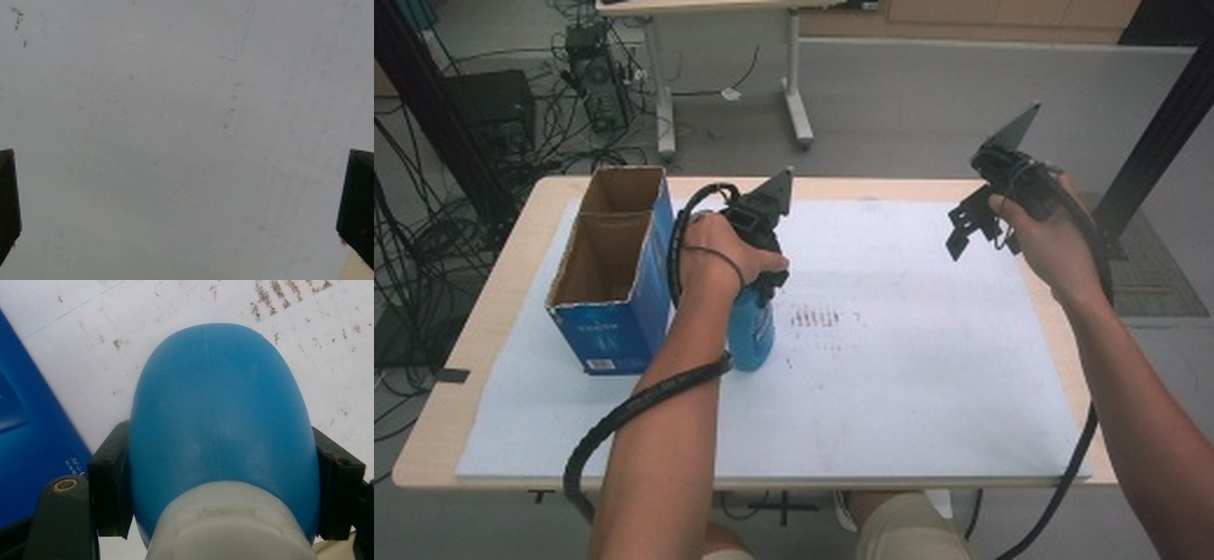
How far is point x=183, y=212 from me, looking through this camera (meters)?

0.285

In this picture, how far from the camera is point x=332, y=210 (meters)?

0.282

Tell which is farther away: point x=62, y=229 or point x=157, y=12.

point x=62, y=229

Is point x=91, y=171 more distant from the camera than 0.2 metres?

Yes

